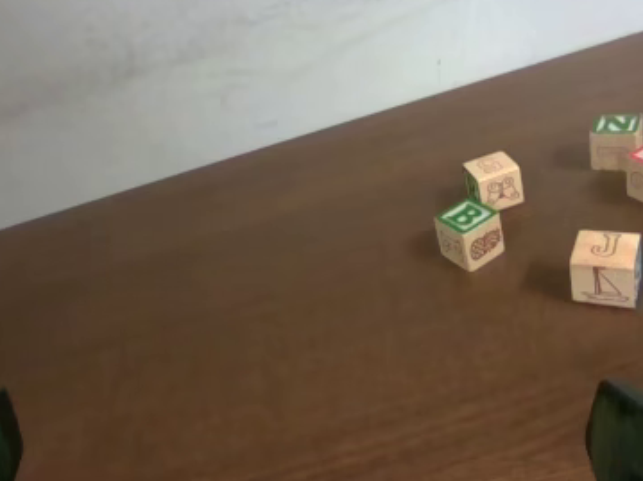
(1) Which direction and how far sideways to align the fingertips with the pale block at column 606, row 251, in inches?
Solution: 6.2 to the right
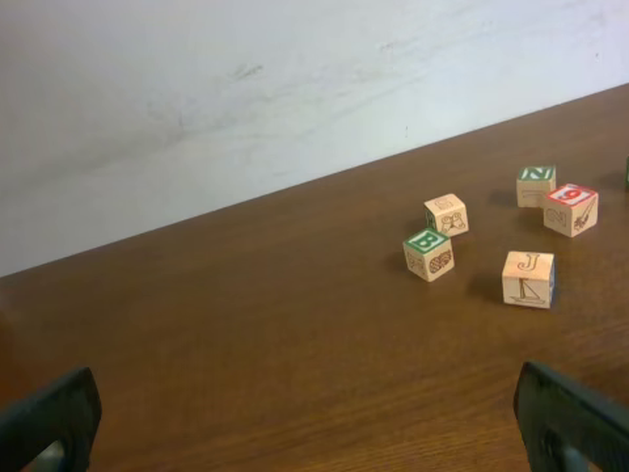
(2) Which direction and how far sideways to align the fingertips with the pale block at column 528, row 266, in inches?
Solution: 6.2 to the right
